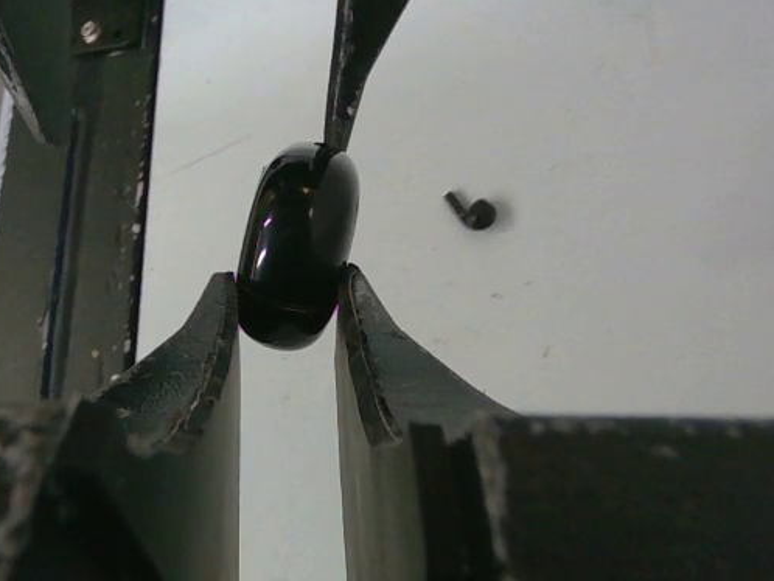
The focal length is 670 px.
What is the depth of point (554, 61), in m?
0.377
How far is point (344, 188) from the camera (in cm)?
13.9
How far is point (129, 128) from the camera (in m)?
0.462
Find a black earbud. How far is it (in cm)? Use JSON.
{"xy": [473, 210], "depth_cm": 36.3}
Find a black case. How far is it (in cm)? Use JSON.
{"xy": [297, 247], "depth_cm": 13.3}
